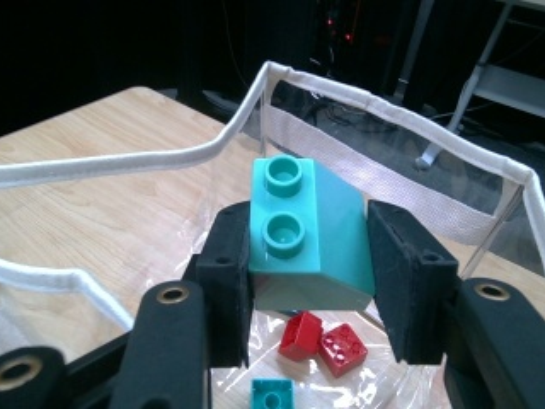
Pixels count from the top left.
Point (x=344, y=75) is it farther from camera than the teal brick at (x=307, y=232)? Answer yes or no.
yes

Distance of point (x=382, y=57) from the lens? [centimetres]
Its depth is about 186.7 centimetres.

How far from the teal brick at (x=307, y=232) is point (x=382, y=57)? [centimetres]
The distance is about 200.9 centimetres.

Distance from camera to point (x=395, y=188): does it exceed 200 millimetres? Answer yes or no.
yes

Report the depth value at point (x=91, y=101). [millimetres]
1468 millimetres or so.

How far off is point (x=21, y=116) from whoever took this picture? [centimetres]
Roughly 128.3 centimetres.

